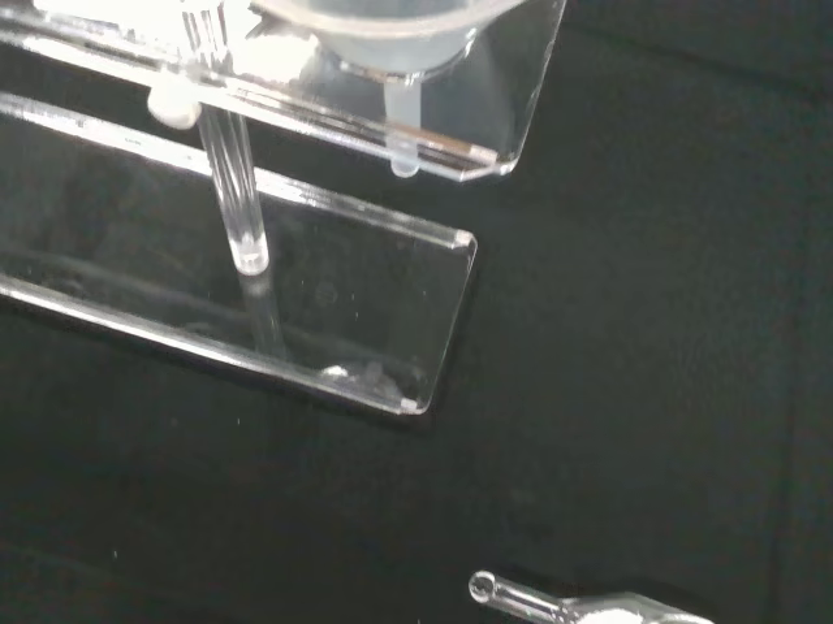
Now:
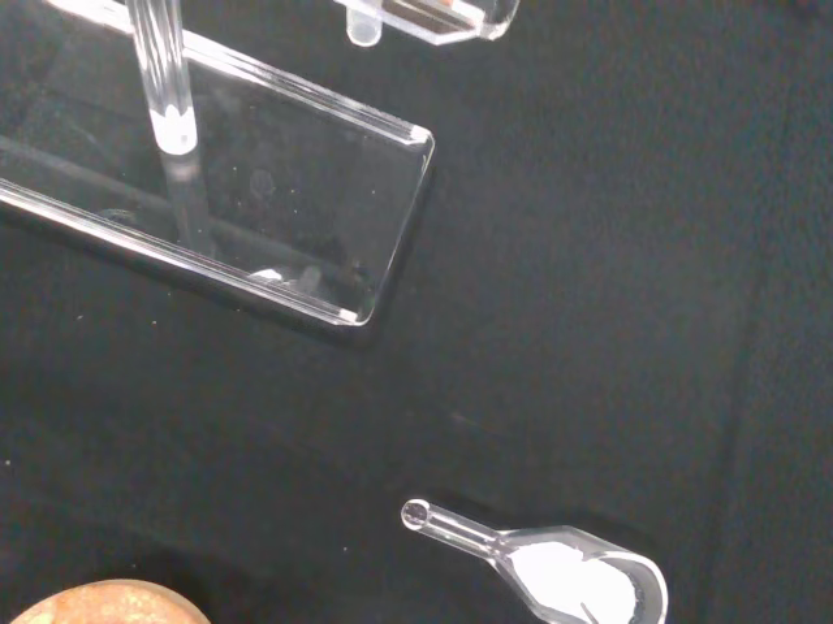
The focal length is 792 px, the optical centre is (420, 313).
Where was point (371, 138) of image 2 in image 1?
[420, 244]
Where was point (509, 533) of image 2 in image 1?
[572, 601]
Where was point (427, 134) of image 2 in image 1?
[470, 237]
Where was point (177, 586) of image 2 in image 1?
out of view
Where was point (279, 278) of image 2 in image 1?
[344, 375]
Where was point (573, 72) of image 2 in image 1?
[600, 170]
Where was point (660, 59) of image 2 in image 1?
[681, 151]
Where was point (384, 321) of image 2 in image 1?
[442, 407]
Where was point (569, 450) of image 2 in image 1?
[626, 522]
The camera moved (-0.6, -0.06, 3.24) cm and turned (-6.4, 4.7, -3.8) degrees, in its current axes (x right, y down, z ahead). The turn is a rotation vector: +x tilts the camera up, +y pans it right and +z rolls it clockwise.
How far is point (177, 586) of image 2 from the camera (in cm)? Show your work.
Same point in image 1: out of view, so can't triangulate
Depth by eye: about 28.4 cm
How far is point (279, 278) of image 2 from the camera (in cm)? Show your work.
Same point in image 1: (344, 375)
Lens distortion: small
With the camera's turn undone = (344, 375) rotated by (6.4, -4.7, 3.8) degrees = (277, 279)
Parallax in x = 277 - 279 = -2 px, too small to triangulate
Depth by eye: about 32.3 cm
